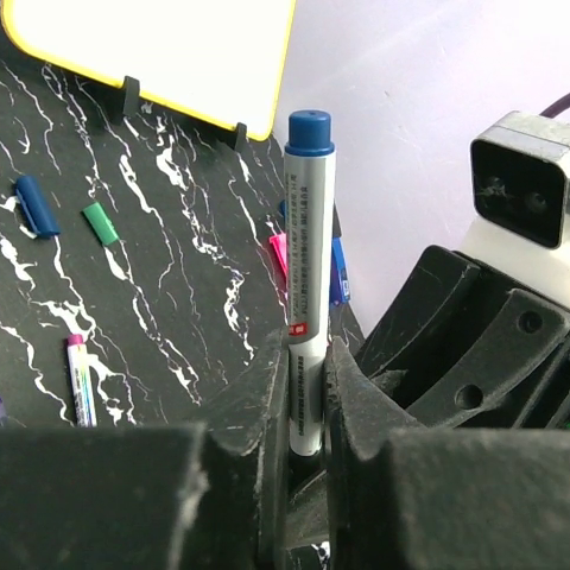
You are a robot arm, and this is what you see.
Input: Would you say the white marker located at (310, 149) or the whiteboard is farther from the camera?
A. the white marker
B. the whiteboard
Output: B
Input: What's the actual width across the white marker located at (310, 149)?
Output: 0.011 metres
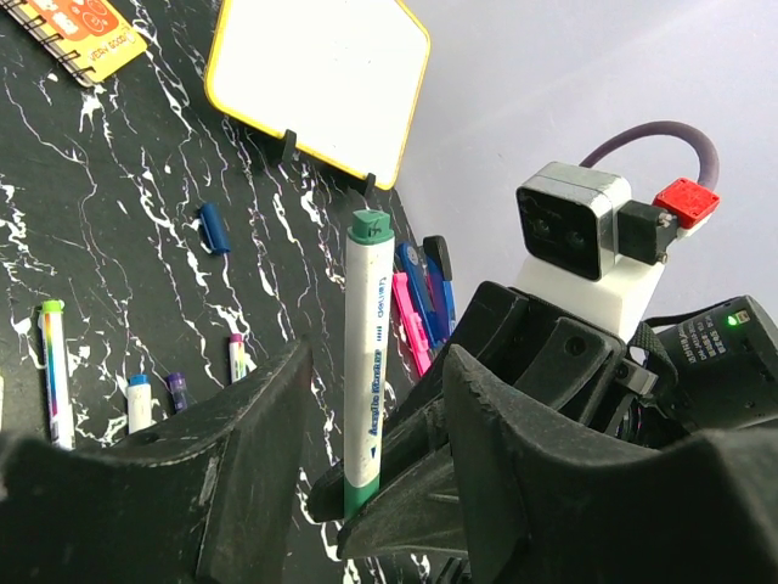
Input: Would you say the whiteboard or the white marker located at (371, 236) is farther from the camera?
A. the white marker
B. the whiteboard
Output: B
